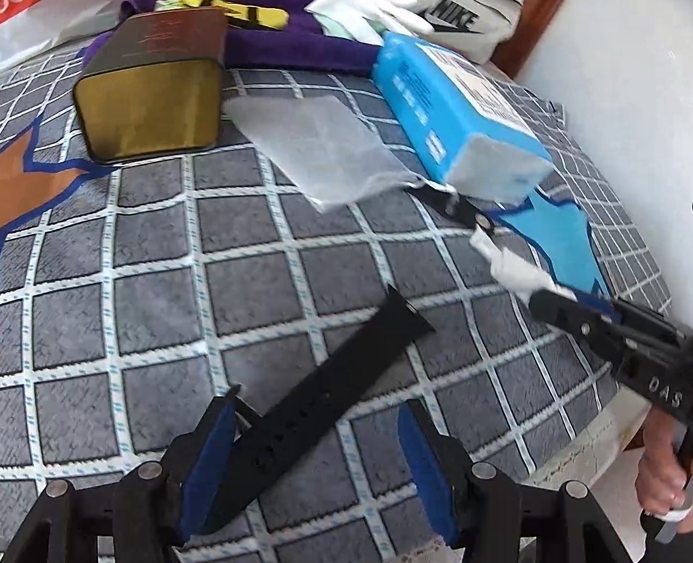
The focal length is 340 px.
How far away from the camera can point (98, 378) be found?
9.9cm

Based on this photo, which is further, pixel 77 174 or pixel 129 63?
pixel 77 174

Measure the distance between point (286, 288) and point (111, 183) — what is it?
116mm

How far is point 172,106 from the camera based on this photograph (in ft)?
0.462

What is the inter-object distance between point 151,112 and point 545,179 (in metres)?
0.337

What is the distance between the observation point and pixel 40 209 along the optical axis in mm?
123

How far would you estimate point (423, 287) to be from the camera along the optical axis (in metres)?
0.169

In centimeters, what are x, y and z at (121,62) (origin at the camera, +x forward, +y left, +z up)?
(11.1, 10.5, 11.3)

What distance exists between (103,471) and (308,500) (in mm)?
79

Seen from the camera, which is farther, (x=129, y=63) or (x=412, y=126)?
(x=412, y=126)

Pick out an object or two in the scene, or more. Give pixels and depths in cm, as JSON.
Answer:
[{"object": "checked bedcover", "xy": [159, 279], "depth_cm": 12.7}, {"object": "black watch strap", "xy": [323, 394], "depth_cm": 12.7}]

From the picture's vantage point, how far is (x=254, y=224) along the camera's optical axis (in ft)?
0.512

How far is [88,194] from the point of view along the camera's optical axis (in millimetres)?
136

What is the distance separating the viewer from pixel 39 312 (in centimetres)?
10.0

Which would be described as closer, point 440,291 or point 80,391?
point 80,391

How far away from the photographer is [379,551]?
0.098 metres

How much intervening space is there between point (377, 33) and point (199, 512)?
382 millimetres

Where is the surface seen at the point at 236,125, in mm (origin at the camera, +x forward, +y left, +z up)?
(187, 66, 100)
